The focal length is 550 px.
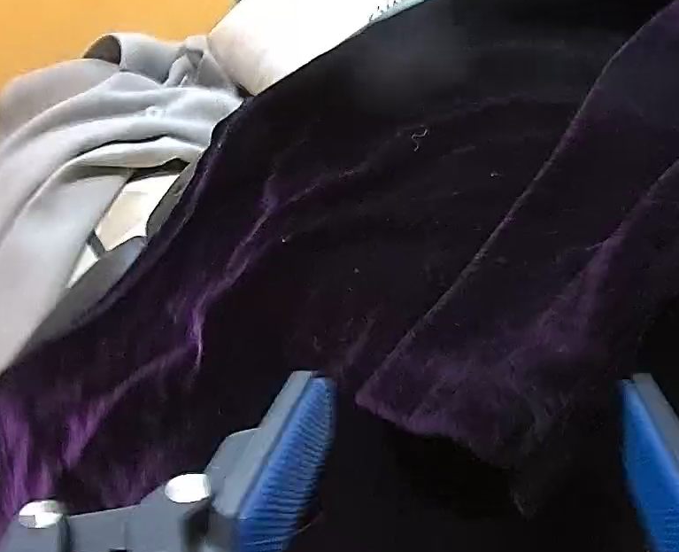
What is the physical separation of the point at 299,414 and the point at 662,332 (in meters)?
0.105

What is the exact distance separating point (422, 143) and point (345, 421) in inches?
4.61

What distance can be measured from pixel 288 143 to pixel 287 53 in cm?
36.1

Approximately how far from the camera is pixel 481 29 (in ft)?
0.778

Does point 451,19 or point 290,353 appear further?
point 451,19

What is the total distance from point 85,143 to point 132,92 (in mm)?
98

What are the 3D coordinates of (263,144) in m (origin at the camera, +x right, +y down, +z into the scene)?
(-0.037, -0.060, 0.252)

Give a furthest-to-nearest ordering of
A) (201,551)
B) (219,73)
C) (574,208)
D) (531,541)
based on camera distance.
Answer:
1. (219,73)
2. (574,208)
3. (531,541)
4. (201,551)

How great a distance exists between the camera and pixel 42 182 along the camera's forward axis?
0.509 m

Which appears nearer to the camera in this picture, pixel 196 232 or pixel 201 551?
pixel 201 551

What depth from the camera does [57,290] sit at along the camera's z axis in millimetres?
488

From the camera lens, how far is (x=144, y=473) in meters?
0.191

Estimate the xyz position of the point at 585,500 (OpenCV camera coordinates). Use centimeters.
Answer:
(6.3, 6.3, 12.8)

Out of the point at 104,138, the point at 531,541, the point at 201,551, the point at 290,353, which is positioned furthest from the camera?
the point at 104,138

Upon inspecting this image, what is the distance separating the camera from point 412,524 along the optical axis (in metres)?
0.149

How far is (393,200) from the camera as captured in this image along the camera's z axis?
212mm

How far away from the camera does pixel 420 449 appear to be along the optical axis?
6.33 inches

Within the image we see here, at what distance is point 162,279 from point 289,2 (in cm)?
46.8

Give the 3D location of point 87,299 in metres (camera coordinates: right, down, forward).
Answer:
(-0.150, 0.016, 0.296)

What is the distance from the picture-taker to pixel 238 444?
0.095 m

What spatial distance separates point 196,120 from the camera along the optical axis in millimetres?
582

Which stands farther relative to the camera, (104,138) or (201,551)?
(104,138)

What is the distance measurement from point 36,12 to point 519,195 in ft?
2.363
